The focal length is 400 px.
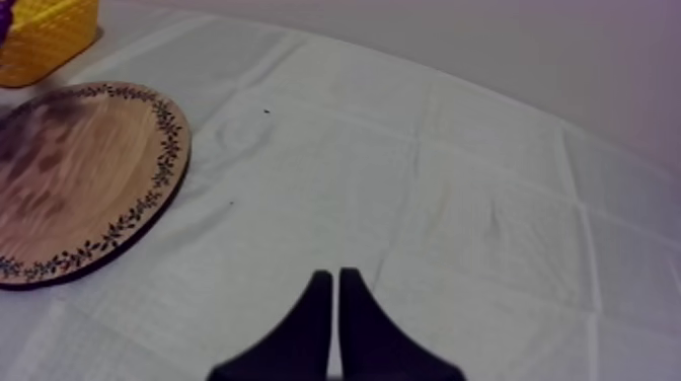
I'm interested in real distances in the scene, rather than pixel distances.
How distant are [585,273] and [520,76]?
1.106 feet

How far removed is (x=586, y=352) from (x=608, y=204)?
24.5cm

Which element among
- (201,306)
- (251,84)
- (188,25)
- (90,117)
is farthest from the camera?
(188,25)

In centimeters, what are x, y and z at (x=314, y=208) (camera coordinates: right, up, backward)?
(-3.2, -1.4, -34.3)

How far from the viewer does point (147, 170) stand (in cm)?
31.8

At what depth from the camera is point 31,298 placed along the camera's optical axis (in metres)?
0.21

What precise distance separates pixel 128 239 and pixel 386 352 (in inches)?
10.37

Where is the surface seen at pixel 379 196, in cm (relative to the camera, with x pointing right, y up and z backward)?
(2.6, -0.4, -36.9)

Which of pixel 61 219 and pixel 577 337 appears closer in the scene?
pixel 61 219

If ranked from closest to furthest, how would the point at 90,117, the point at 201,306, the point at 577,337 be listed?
the point at 201,306 < the point at 577,337 < the point at 90,117

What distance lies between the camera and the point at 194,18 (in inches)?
22.11

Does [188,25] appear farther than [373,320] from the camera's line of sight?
Yes

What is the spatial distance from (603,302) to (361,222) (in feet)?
0.87

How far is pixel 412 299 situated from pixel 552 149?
1.128ft

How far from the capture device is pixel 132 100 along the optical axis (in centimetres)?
37.7

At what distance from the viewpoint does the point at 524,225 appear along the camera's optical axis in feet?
1.27

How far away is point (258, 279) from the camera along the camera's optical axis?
28.3 centimetres

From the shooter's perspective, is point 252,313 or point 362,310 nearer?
point 362,310

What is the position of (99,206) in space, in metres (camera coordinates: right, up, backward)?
(-0.212, -0.012, -0.282)

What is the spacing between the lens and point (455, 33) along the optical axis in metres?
0.55

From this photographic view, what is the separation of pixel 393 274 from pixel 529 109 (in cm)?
40.2

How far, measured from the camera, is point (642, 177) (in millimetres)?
526

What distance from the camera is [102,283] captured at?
241mm
